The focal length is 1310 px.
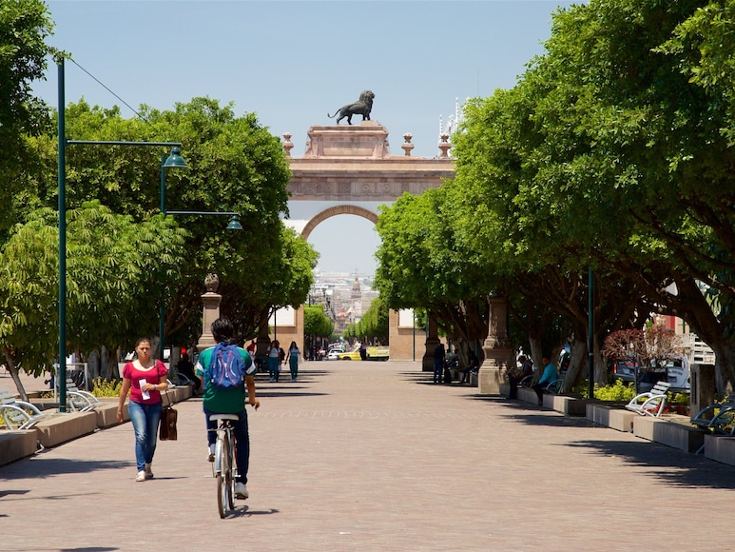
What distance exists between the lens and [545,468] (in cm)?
1587

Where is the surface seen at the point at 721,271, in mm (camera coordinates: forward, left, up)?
(24794, -6641, 80)

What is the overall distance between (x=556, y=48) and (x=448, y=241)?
67.6 ft

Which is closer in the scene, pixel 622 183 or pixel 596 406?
pixel 622 183

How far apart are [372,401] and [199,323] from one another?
17257 millimetres

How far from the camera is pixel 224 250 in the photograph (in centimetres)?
3694

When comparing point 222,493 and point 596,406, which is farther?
point 596,406

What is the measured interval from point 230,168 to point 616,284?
11.6m

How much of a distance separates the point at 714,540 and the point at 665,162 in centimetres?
685

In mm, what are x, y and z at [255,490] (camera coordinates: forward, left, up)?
(13123, 1126, -2152)

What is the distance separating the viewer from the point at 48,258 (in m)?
25.5

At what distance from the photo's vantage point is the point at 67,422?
20.0m

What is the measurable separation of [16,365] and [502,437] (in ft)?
33.9

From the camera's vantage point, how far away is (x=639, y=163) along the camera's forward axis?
16.3 metres

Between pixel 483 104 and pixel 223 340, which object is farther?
pixel 483 104

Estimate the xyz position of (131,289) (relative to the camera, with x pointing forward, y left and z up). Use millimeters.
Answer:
(31314, 5660, -331)

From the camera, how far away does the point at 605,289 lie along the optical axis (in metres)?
32.7

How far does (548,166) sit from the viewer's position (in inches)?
790

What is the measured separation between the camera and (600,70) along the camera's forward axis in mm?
17243

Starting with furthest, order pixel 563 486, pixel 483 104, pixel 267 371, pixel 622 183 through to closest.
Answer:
pixel 267 371, pixel 483 104, pixel 622 183, pixel 563 486

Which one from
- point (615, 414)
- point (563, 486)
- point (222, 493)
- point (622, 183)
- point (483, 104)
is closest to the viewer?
point (222, 493)

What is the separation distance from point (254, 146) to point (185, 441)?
63.2 ft

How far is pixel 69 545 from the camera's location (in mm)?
9384
